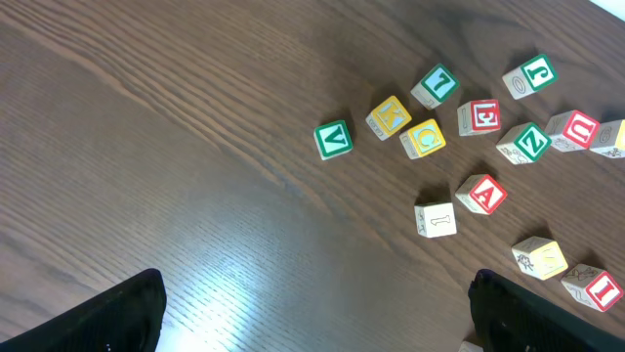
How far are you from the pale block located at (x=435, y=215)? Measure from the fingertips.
24.1 cm
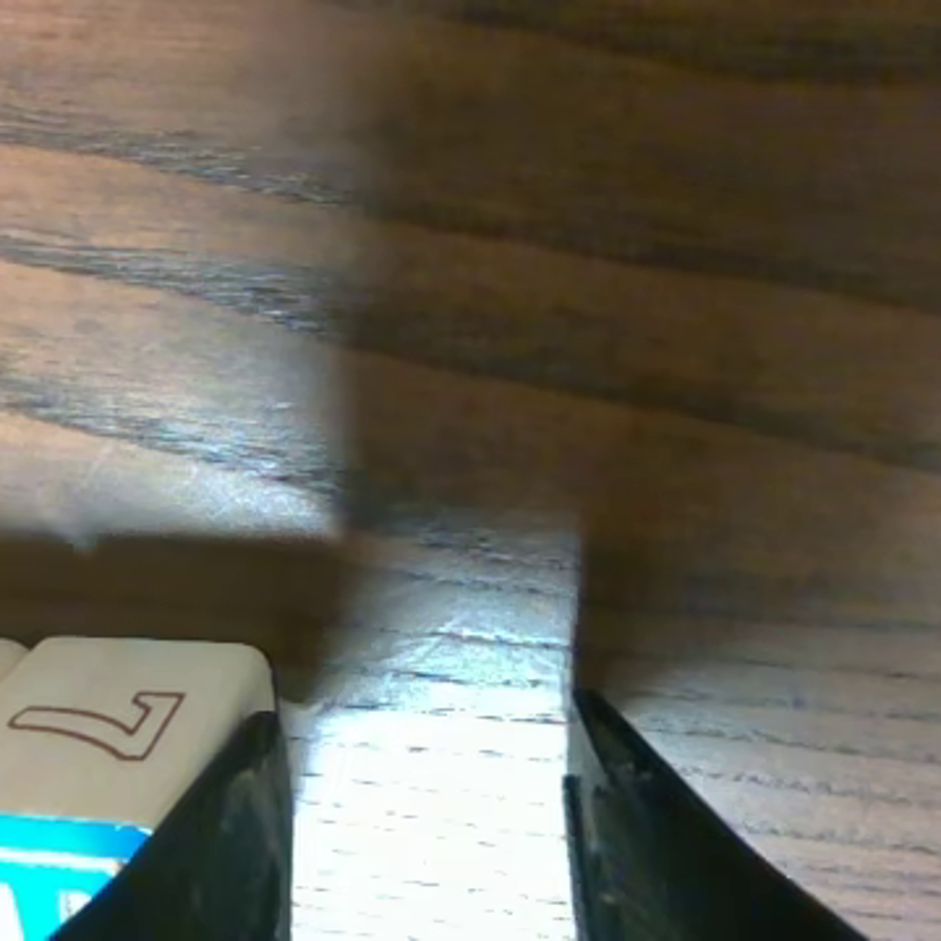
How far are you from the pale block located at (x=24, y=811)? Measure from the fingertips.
3.9 cm
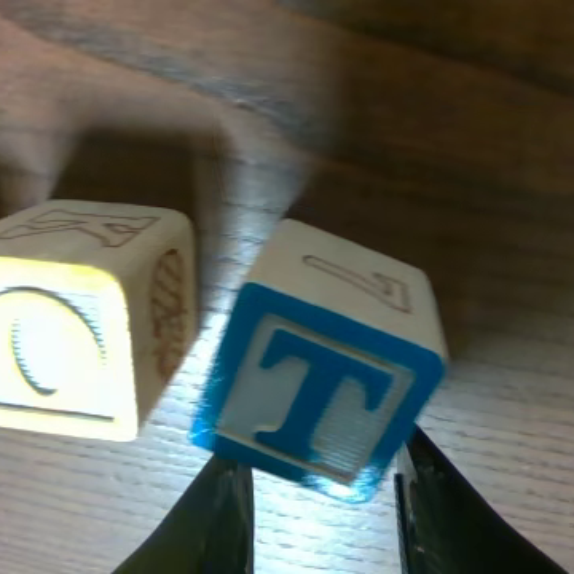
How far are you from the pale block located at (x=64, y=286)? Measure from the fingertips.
5.4 cm
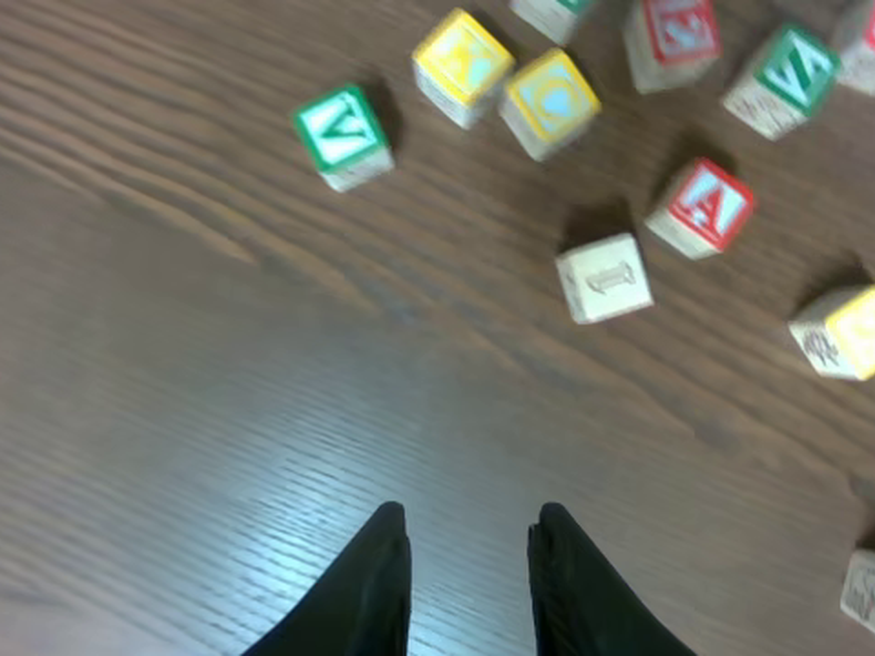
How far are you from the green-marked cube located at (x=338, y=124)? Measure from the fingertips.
19.9 cm
